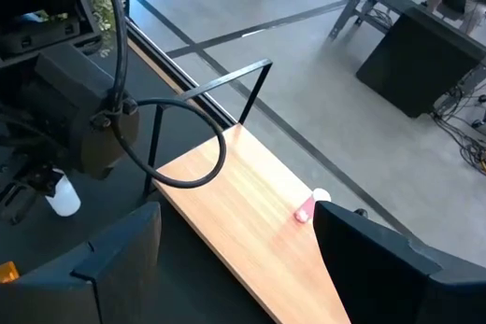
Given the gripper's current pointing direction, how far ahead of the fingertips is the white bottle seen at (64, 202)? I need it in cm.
25.0 cm

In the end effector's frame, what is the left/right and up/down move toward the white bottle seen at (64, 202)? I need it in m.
left: 0.204 m; down: 0.123 m

